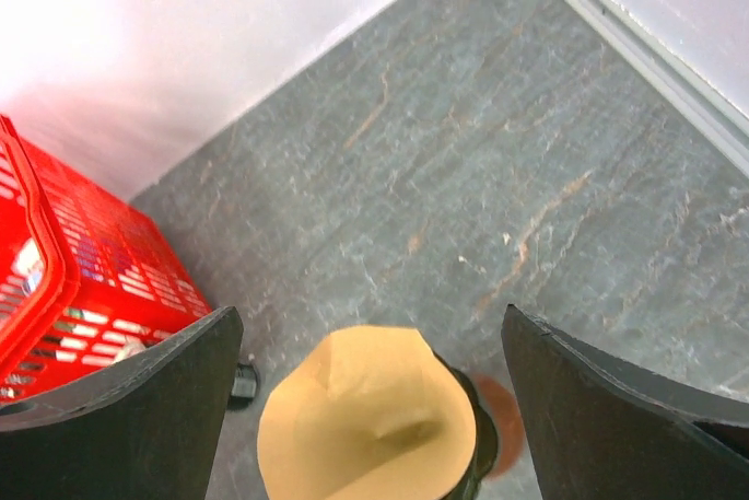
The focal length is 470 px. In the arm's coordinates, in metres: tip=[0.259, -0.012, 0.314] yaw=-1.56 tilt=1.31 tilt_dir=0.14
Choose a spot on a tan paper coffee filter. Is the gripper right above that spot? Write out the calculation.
Tan paper coffee filter: at (366, 423)
Going straight down, the gripper lands at: (450, 361)
Error right in the image ≈ -0.071 m
Error up in the image ≈ -0.022 m
Image right, in the arm's axes = (cos(yaw), sin(yaw)) = (cos(-1.56), sin(-1.56)) = (0.011, -1.000)
Image up, in the arm's axes = (-sin(yaw), cos(yaw)) = (1.000, 0.011)
Move = error right × image right + error up × image up = -0.071 × (0.011, -1.000) + (-0.022) × (1.000, 0.011) = (-0.023, 0.071) m
Target = tip + move = (0.259, -0.012) + (-0.023, 0.071) = (0.236, 0.059) m
Distance to move = √((-0.023)² + 0.071²) = 0.075 m
Lined up (within 0.02 m)? 0.075 ≥ 0.02, so no
